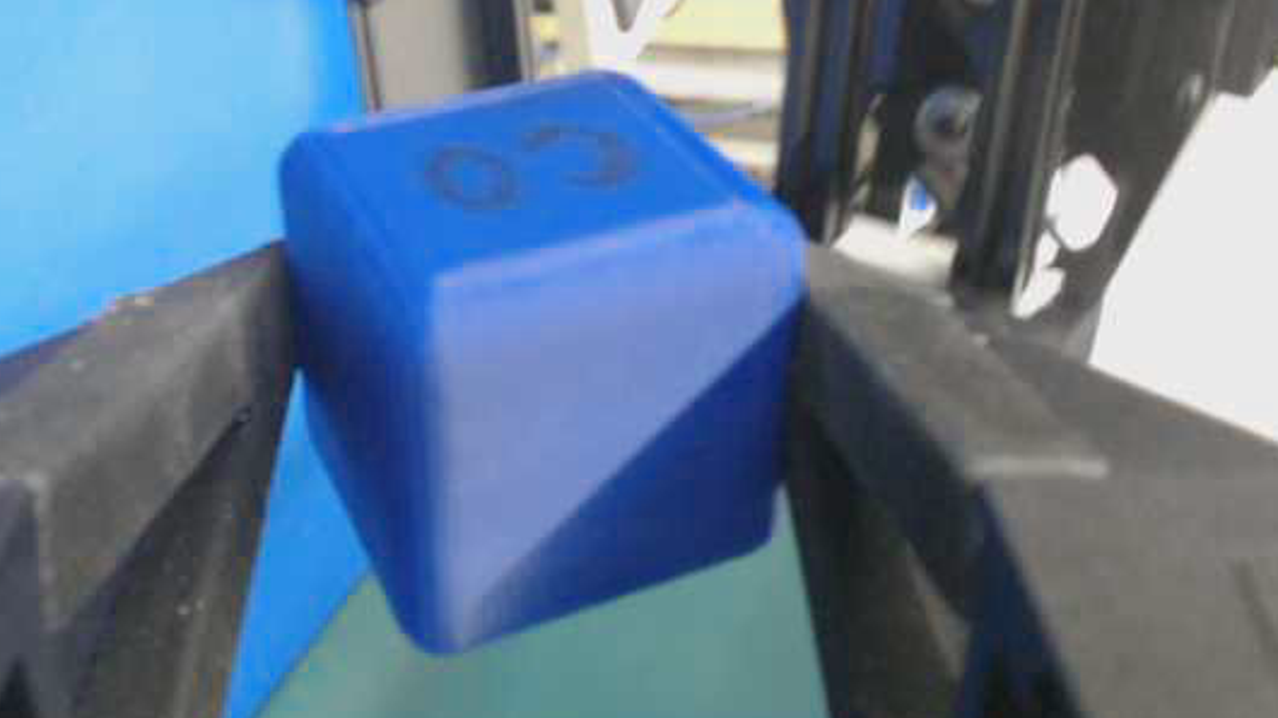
Verify: width of the blue block at (548, 295) > 2.9 cm?
Answer: Yes.
